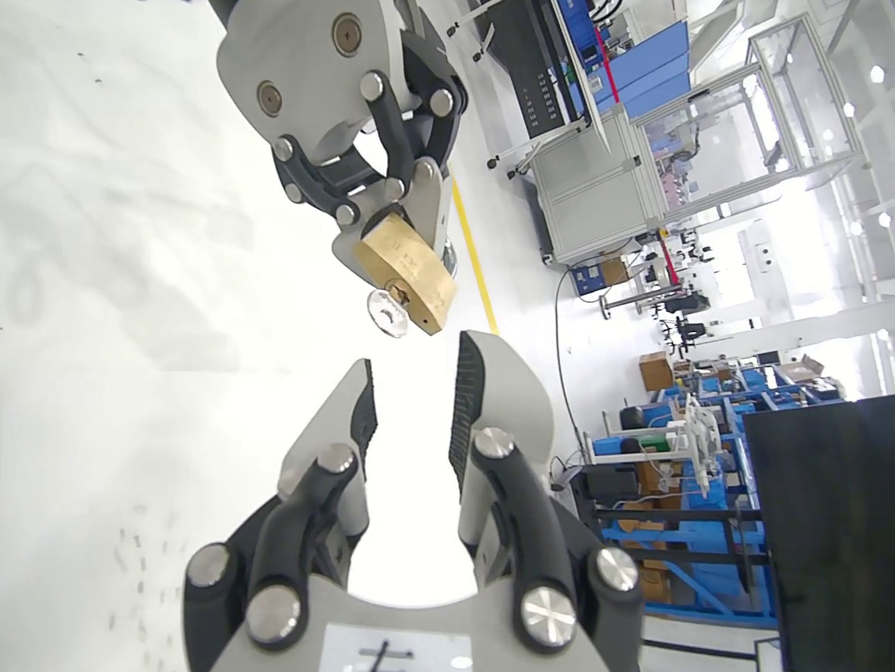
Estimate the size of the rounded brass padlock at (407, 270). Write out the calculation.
True span ≈ 4.4 cm
Opposite edges: (369, 230), (448, 312)
Apparent span = √((448 − 369)² + (312 − 230)²) = 114 px
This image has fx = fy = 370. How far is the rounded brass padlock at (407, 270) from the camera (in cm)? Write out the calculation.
Depth = focal length × true span ÷ apparent span = 370 × 4.4 ÷ 114 = 14.3 cm
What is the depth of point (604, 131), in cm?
272.1
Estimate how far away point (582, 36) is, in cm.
226.6
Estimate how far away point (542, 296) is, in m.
2.955
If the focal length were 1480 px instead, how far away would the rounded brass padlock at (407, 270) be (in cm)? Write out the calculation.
Depth = focal length × true span ÷ apparent span = 1480 × 4.4 ÷ 114 = 57.1 cm
